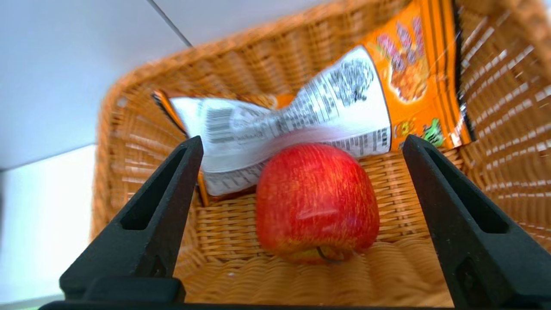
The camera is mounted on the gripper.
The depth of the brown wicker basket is 156 mm.
